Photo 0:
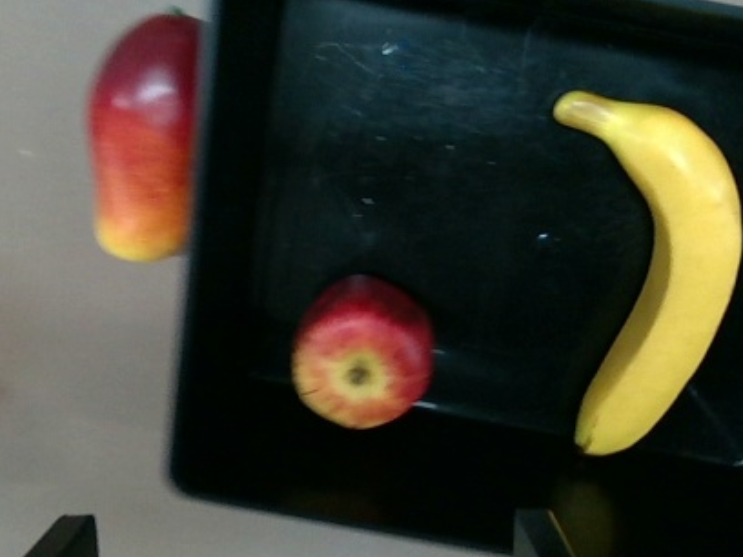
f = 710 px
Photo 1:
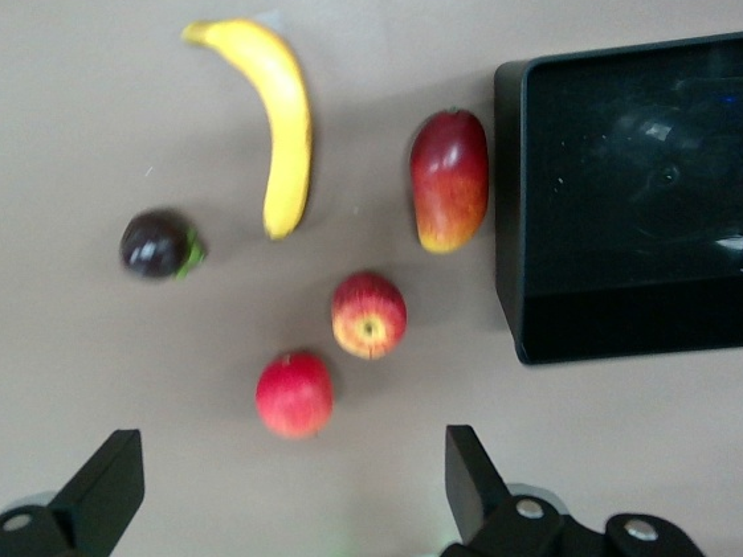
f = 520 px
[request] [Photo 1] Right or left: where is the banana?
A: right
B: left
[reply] B
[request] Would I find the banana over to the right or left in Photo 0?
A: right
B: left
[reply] A
